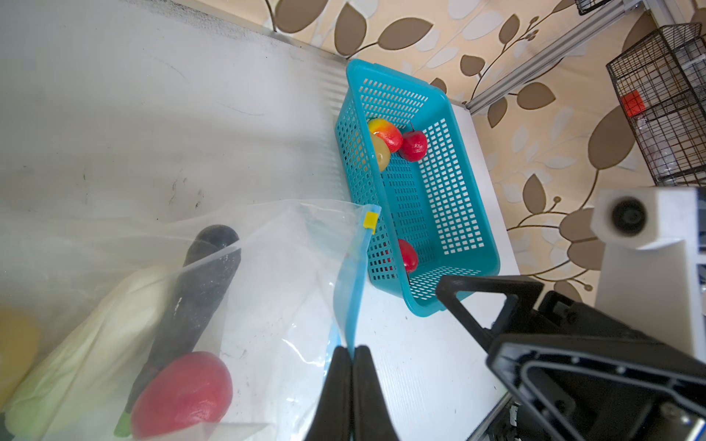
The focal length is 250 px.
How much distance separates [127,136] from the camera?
26.7 centimetres

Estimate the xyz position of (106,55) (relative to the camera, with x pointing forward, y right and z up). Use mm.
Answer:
(275, -276, 173)

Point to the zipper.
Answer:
(355, 275)

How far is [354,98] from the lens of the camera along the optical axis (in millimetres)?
335

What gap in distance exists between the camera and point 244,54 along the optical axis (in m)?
0.377

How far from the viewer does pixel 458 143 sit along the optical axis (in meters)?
0.488

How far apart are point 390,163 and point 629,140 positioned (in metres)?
0.585

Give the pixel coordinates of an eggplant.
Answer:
[206,275]

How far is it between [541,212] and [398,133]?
1.831 ft

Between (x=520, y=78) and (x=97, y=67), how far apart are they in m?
0.924

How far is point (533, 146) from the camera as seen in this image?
0.731 m

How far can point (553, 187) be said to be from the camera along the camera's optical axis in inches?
27.52

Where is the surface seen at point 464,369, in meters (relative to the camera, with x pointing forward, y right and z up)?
(0.478, 0.219, -0.273)

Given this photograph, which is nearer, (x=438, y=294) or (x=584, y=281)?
(x=438, y=294)

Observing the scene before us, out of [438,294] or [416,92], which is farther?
[416,92]

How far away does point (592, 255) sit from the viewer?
25.31 inches

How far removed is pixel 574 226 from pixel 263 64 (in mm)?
837

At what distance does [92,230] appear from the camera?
232 mm

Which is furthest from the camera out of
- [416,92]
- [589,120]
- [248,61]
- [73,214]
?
[589,120]
